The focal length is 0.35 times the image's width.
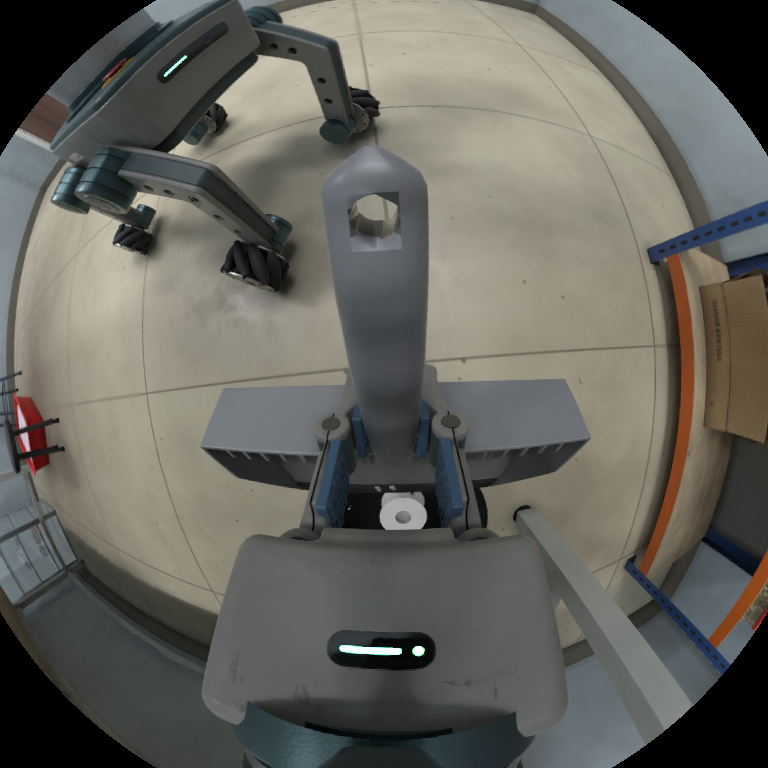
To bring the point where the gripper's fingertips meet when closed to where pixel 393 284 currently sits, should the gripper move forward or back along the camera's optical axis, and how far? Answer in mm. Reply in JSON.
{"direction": "back", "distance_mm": 86}

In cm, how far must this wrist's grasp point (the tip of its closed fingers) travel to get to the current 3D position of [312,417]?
4.9

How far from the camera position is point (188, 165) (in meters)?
0.160

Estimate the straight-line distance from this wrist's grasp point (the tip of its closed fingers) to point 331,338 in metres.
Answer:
0.321

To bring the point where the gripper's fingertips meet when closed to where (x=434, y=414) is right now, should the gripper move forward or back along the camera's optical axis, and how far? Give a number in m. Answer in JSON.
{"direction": "back", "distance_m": 0.026}

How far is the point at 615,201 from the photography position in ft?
1.205

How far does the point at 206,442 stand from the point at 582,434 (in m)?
0.231

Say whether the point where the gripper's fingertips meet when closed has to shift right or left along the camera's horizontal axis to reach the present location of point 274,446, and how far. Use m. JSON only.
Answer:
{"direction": "left", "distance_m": 0.065}

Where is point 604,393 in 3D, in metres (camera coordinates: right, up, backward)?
(0.442, -0.019, -0.413)

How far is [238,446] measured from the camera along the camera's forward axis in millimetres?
139

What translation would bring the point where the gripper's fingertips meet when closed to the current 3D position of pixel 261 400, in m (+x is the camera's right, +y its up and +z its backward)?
(-0.083, -0.003, -0.024)

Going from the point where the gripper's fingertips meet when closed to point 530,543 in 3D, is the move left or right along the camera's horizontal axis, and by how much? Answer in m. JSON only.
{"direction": "right", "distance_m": 0.028}

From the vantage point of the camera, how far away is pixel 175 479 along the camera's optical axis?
481 millimetres

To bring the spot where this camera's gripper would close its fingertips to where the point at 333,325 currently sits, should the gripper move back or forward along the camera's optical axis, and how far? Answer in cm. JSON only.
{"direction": "forward", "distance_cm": 29.5}

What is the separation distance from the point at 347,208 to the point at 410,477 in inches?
10.66

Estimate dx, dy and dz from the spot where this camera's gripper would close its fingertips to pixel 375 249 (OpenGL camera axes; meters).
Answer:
(-0.006, 0.032, 0.091)

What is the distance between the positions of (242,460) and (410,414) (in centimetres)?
16.0

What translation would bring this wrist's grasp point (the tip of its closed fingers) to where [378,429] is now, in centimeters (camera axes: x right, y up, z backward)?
(-0.6, -0.9, 3.7)

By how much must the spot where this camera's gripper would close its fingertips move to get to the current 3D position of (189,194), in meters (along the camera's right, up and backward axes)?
(-0.210, 0.209, -0.045)

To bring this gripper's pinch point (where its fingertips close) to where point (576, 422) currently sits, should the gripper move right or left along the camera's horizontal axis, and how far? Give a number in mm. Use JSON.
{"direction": "right", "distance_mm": 114}
